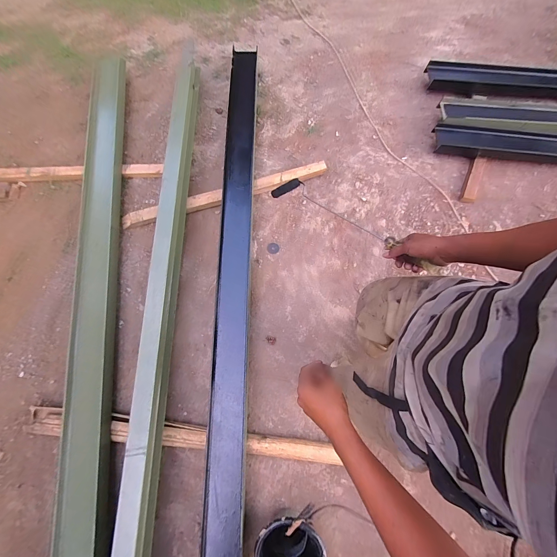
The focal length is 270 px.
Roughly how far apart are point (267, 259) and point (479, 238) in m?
0.978

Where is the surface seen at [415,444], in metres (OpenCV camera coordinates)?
(0.232, 0.282, 0.453)

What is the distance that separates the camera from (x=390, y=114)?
1670mm

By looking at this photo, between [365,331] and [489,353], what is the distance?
56.0 centimetres

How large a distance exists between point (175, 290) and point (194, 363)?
355 millimetres

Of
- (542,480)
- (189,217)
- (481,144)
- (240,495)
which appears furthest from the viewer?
(481,144)

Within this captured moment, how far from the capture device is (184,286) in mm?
1310

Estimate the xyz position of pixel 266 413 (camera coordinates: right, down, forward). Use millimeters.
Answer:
(-52, 598, 1189)

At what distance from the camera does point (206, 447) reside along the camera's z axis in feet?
3.531

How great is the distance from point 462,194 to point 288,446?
5.333ft

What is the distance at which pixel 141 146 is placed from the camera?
5.087 ft

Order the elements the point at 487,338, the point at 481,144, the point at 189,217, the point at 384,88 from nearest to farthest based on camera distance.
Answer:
1. the point at 487,338
2. the point at 189,217
3. the point at 481,144
4. the point at 384,88

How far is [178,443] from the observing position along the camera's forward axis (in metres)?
1.102

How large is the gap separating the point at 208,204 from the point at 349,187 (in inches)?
30.48

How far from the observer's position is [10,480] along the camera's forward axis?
3.655ft

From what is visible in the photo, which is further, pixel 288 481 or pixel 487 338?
pixel 288 481

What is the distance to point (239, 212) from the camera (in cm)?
137.6

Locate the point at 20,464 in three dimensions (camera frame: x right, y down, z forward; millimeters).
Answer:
(-1086, 783, 1126)

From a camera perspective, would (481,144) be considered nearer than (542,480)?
No

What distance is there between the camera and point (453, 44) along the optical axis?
1871 mm

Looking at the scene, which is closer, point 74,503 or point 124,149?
point 74,503

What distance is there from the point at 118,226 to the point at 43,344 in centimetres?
65.5

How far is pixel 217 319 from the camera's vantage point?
1207mm
